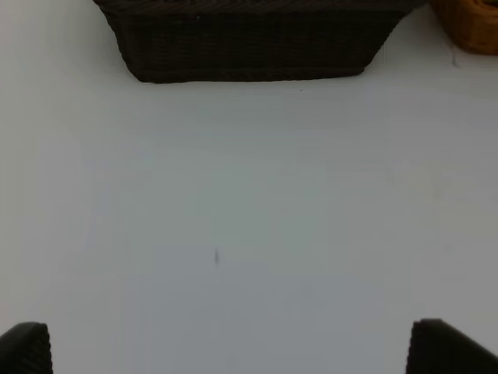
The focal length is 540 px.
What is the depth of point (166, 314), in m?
0.396
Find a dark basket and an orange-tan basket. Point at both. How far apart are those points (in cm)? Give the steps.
Dark basket: at (256, 46), depth: about 50.1 cm
Orange-tan basket: at (472, 22), depth: about 54.7 cm
Difference in the image plane: about 22.1 cm
Depth difference = 54.7 - 50.1 = 4.6 cm
Total distance = sqrt(difference in the image plane^2 + depth difference^2) = sqrt(22.1^2 + 4.6^2) = 22.6 cm
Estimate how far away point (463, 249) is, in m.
0.446
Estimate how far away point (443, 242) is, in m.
0.449
